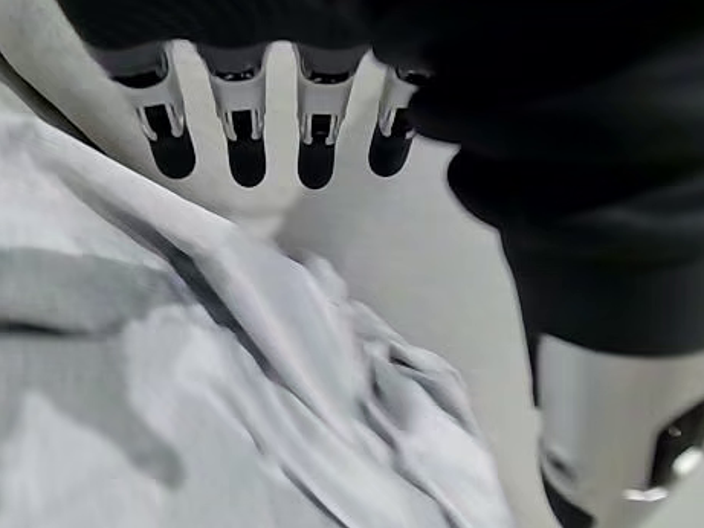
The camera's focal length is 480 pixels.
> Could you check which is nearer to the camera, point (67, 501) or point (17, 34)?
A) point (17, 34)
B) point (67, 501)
B) point (67, 501)
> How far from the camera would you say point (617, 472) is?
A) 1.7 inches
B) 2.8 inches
B) 2.8 inches
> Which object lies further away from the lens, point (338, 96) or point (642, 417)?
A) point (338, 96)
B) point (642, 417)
A) point (338, 96)
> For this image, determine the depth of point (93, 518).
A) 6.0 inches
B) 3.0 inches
A) 6.0 inches
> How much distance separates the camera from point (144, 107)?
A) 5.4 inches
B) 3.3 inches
A) 5.4 inches
